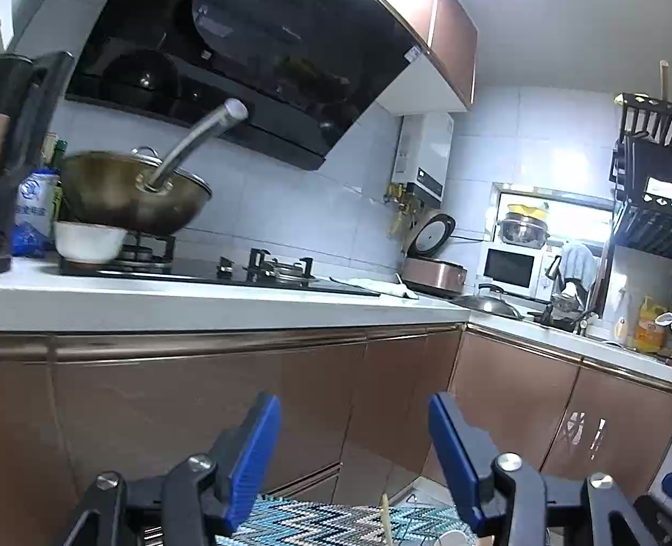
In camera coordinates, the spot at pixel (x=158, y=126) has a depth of 78.1 cm.
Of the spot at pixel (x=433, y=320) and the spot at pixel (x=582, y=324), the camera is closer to the spot at pixel (x=433, y=320).
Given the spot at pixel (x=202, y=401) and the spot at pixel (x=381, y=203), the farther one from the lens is the spot at pixel (x=381, y=203).
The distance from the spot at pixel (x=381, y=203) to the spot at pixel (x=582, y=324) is 109.3 cm.
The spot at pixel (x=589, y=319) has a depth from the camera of 119.8 cm.
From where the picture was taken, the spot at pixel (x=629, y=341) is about 103.5 cm away.
